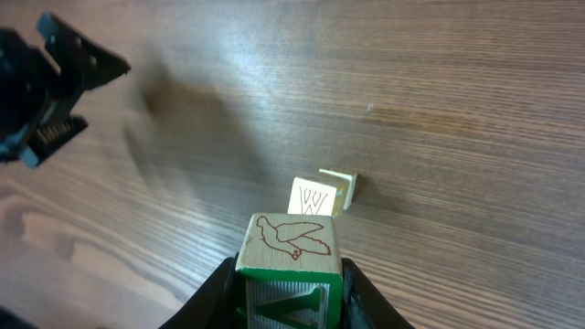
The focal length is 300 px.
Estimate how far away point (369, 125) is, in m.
0.270
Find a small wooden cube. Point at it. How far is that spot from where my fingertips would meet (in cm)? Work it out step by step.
Where the fingertips would meet: at (289, 272), depth: about 9.5 cm
Small wooden cube: at (289, 269), depth: about 8.0 cm
Ahead = object depth - fingertip depth = 8.0 - 9.5 = -1.5 cm
Right of the fingertips: about 0.0 cm
Down from the fingertips: about -0.6 cm
Total distance = sqrt(ahead^2 + right^2 + down^2) = sqrt((-1.5)^2 + 0.0^2 + (-0.6)^2) = 1.6 cm
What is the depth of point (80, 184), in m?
0.418
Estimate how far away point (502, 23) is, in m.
0.228
